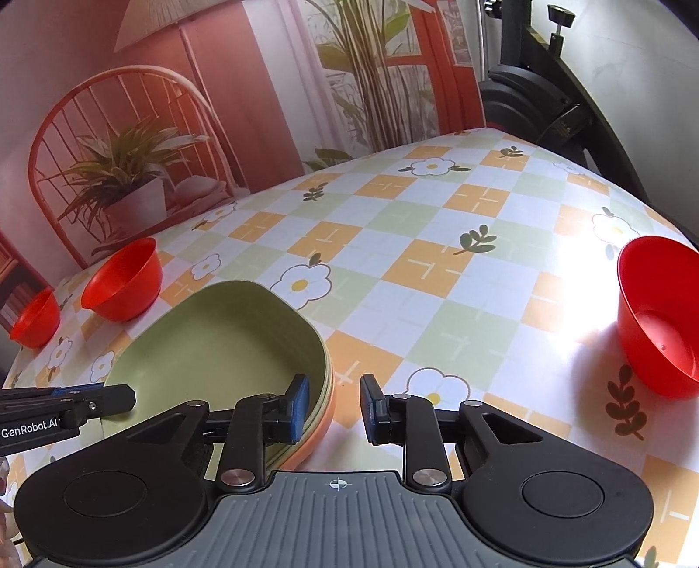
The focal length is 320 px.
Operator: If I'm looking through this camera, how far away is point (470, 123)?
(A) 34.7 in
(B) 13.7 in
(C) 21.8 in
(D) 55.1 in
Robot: (C)
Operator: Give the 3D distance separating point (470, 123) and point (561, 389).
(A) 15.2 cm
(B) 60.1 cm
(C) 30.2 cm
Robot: (B)
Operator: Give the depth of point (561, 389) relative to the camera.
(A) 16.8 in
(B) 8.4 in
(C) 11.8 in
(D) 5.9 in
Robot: (D)
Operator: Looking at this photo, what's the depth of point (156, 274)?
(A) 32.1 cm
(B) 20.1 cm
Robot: (A)
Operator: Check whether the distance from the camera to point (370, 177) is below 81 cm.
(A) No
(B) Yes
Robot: (B)
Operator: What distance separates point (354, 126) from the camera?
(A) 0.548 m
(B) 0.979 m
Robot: (A)
